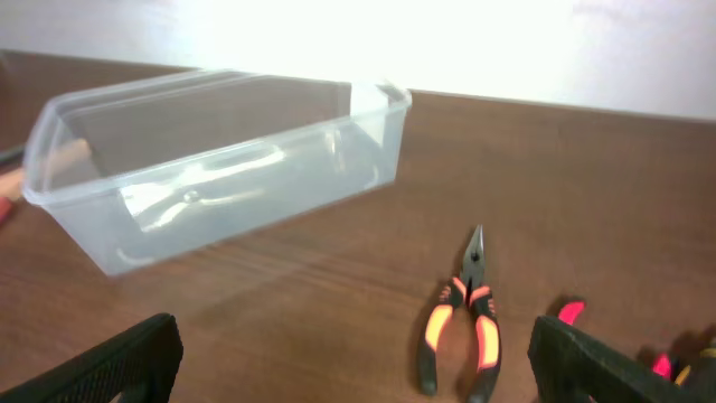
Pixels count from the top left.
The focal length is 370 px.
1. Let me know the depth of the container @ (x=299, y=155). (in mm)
~321 millimetres.
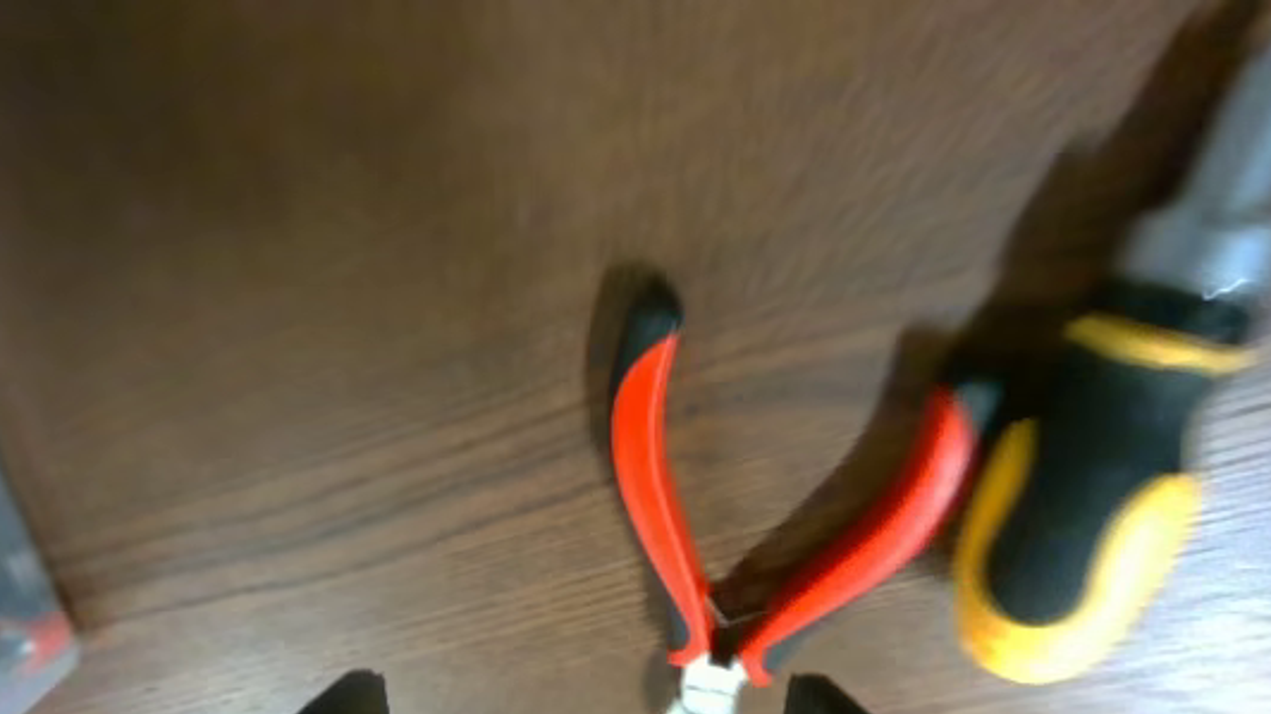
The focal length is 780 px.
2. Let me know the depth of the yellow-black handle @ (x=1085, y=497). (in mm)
~126 millimetres.
